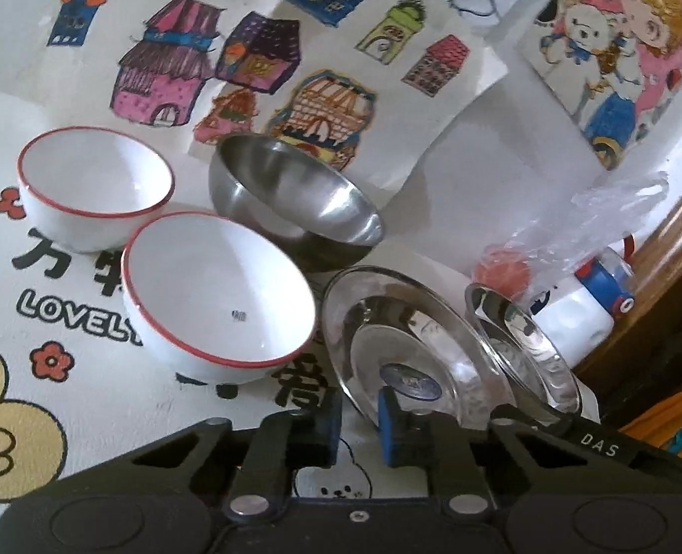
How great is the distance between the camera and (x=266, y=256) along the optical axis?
0.187 meters

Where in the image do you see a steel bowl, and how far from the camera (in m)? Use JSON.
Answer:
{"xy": [295, 198], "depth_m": 0.265}

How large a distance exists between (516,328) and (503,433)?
31.5 centimetres

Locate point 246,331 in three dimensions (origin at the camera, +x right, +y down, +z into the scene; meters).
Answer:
(-0.047, 0.027, 0.182)

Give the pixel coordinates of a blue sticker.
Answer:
(411, 382)

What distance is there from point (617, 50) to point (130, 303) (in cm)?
50.5

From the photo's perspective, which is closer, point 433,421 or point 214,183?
point 433,421

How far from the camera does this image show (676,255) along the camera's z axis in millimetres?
360

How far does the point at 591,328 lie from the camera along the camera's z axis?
36.8cm

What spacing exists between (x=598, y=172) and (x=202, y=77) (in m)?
0.473

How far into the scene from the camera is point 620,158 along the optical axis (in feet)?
1.266

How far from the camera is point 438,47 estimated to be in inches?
10.79

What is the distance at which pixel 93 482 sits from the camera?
5.4 cm

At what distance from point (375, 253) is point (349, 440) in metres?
0.207

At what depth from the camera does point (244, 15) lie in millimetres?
228

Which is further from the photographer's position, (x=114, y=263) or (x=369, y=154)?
(x=369, y=154)

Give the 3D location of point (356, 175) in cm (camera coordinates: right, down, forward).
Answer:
(1.4, -9.5, 34.1)

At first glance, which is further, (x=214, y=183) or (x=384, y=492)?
(x=214, y=183)

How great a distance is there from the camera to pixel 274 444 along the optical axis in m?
0.079
